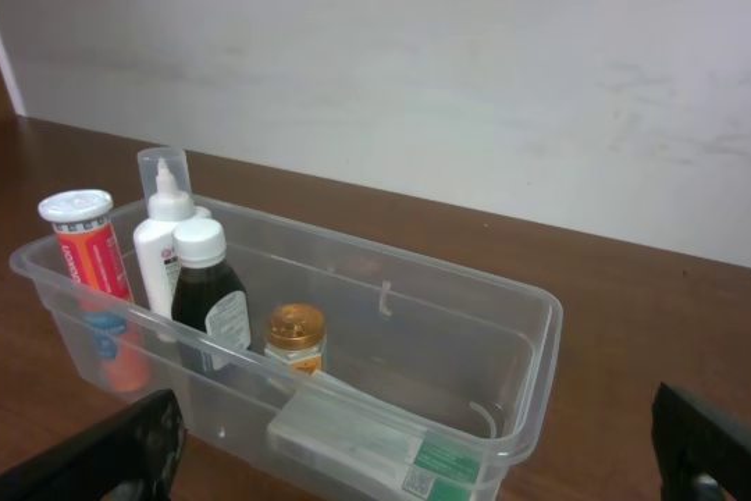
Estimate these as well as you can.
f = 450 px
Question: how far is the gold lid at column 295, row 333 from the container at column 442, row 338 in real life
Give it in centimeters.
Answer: 10.0 centimeters

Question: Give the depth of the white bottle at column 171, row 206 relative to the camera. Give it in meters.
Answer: 0.313 meters

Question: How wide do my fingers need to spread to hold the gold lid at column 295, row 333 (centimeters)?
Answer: 3.8 centimeters

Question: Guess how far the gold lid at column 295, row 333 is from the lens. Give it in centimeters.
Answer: 30.5 centimeters

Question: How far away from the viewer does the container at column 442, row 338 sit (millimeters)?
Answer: 309 millimeters

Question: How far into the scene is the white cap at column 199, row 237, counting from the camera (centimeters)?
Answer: 28.0 centimeters

